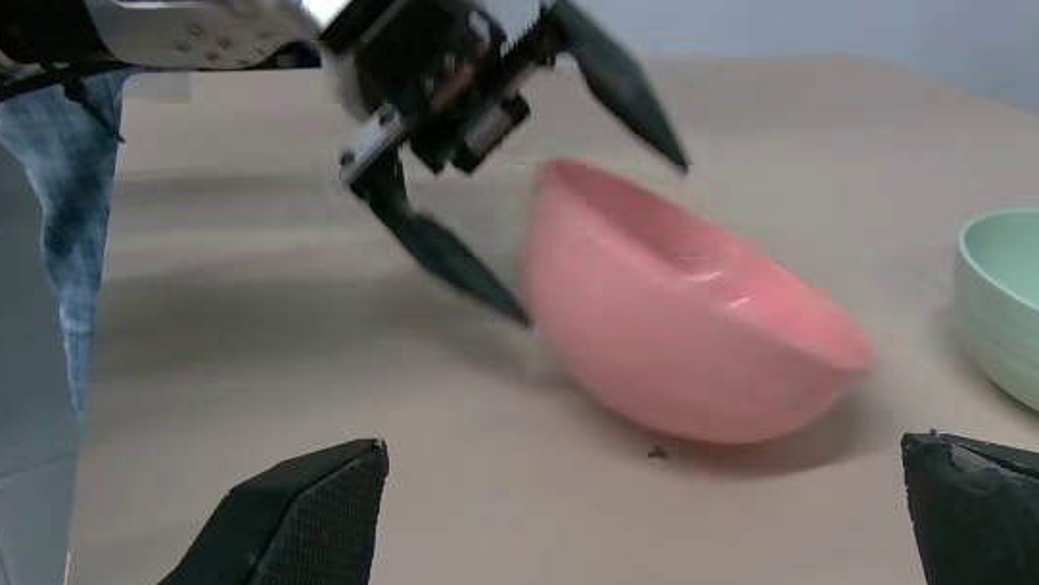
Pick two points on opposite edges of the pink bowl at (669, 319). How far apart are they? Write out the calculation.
Actual size ~ 11.0 cm
Opposite edges: (526, 248), (835, 402)
Size in the image = sqrt((835 - 526)**2 + (402 - 248)**2) = 345 px
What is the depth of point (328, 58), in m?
0.240
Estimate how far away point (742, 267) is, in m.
0.302
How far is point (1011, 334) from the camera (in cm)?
26.4
